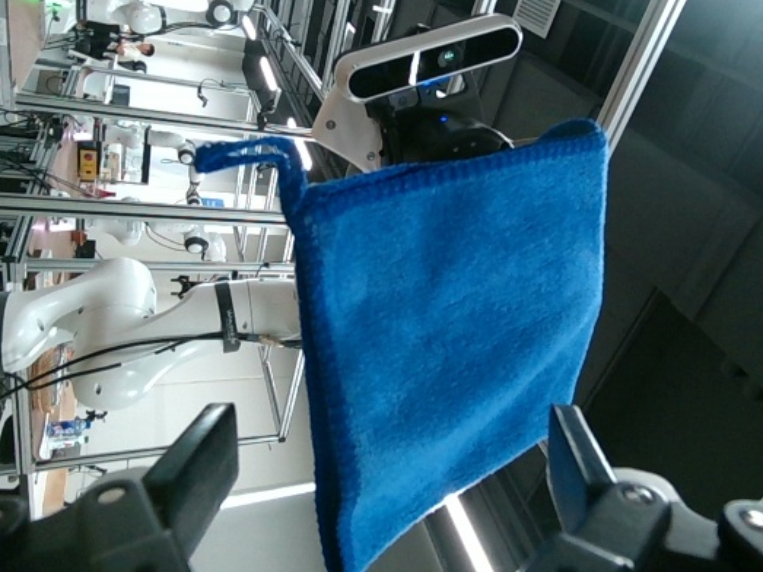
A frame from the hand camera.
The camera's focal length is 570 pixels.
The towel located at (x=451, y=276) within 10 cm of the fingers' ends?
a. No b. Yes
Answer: b
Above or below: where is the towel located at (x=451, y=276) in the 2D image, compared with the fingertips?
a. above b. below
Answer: a
